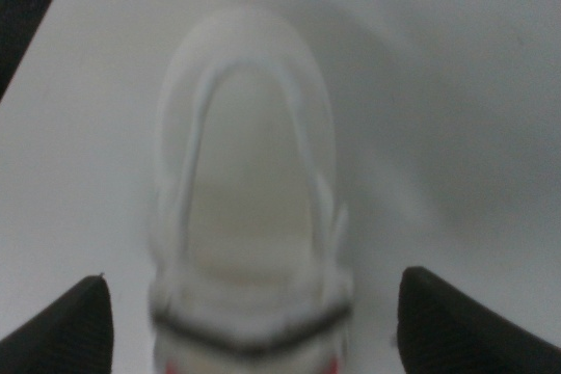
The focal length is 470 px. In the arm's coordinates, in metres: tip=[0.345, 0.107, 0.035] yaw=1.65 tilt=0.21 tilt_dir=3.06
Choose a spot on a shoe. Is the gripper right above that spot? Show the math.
Shoe: pixel (244, 197)
Where the gripper would land: (251, 259)
Gap right in the image ≈ 0.000 m
Gap up in the image ≈ 0.020 m
Image right, in the arm's axes = (cos(yaw), sin(yaw)) = (cos(1.65), sin(1.65)) = (-0.079, 0.997)
Image up, in the arm's axes = (-sin(yaw), cos(yaw)) = (-0.997, -0.079)
Move = gap right × image right + gap up × image up = 0.000 × (-0.079, 0.997) + 0.020 × (-0.997, -0.079) = (-0.020, -0.002) m
Target = tip + move = (0.345, 0.107) + (-0.020, -0.002) = (0.325, 0.105) m
Length of the move = √((-0.020)² + (-0.002)²) = 0.02010 m
Lined up (within 0.02 m)? 0.02010 ≥ 0.02, so no
